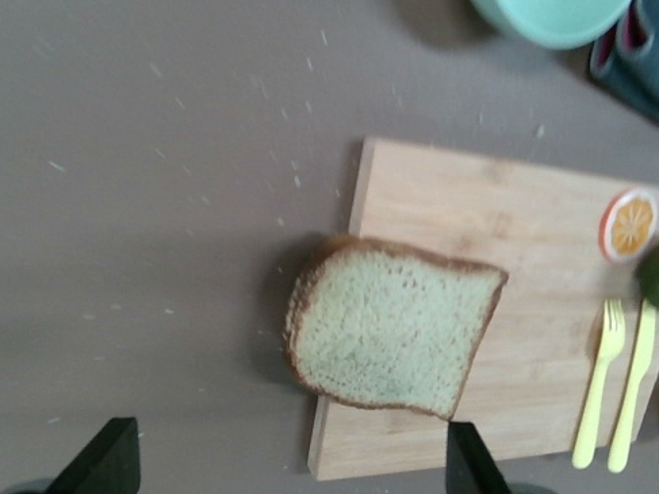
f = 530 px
the slice at pixel (387, 318) distance from lens (millimetres): 337
depth of the yellow fork at pixel (609, 349) (millimetres): 427
the cutting board at pixel (525, 219) left-right relation to gripper: right
the cutting board at pixel (525, 219) forward offset from the jaw tips along the approach axis (millimetres): 217
Hand cam up/down from the tool axis for the cutting board at pixel (525, 219): up
